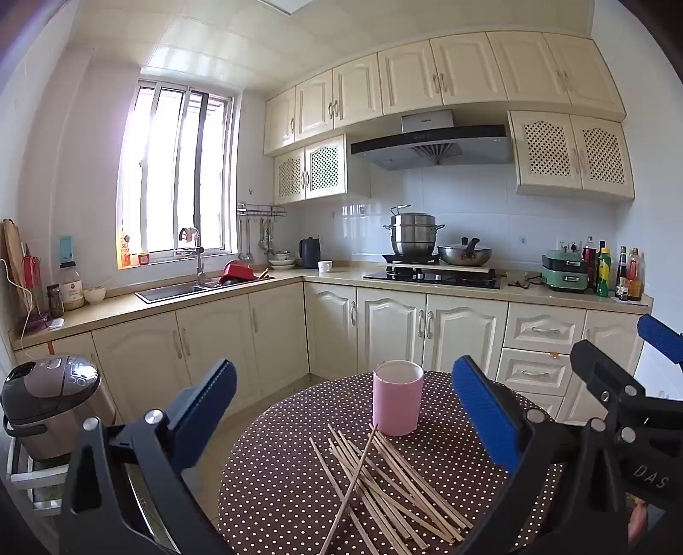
> What is the distance between the spot at (397, 273) and the brown polka-dot cloth near (277, 482), measured point to point?
Approximately 54.0 inches.
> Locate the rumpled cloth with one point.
Not in frame.
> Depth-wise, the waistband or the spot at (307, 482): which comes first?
Not in this picture.
